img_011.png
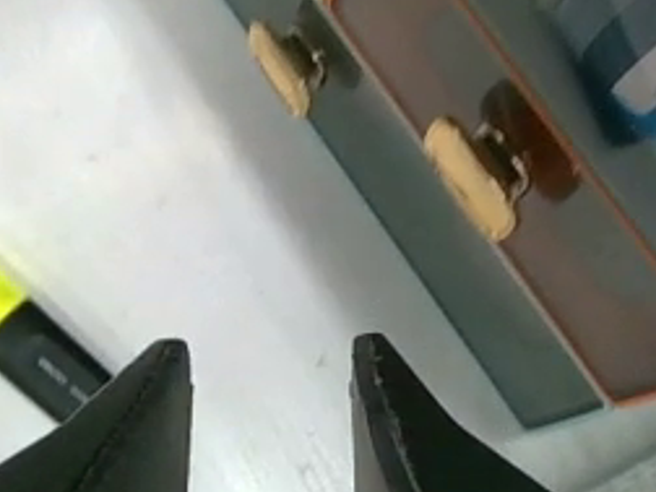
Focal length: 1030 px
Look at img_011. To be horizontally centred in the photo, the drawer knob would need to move left.
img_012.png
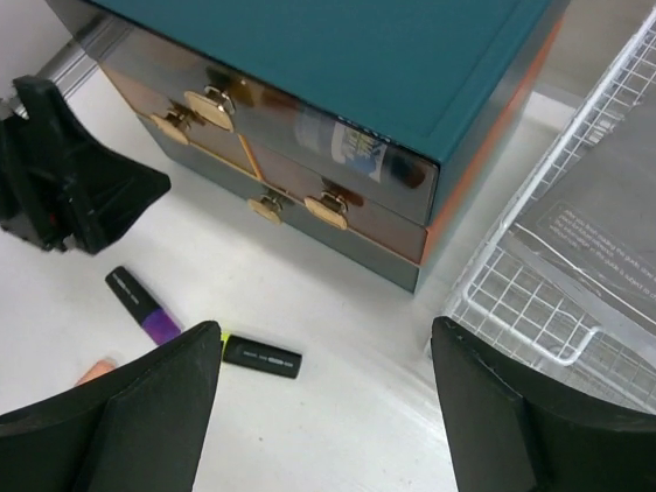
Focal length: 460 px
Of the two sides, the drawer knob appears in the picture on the left.
